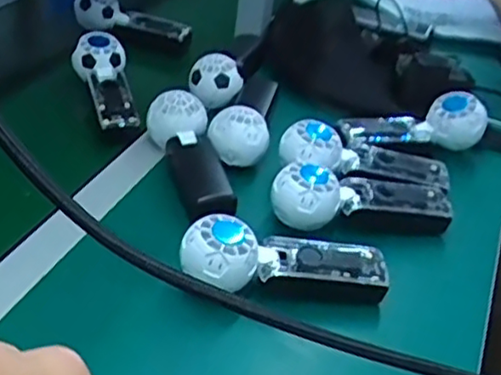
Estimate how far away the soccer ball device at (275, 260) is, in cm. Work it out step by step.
Edges: (180, 243), (388, 288)
Actual size ≈ 18.0 cm
Apparent size = √((388 − 180)² + (288 − 243)²) = 213 px
Focal length ≈ 660 px
Distance = focal length × actual size / apparent size = 660 × 18.0 / 213 = 55.8 cm
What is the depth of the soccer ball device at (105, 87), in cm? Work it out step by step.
Edges: (92, 31), (113, 129)
Actual size ≈ 11.9 cm
Apparent size = √((113 − 92)² + (129 − 31)²) = 100 px
Distance = focal length × actual size / apparent size = 660 × 11.9 / 100 = 78.5 cm
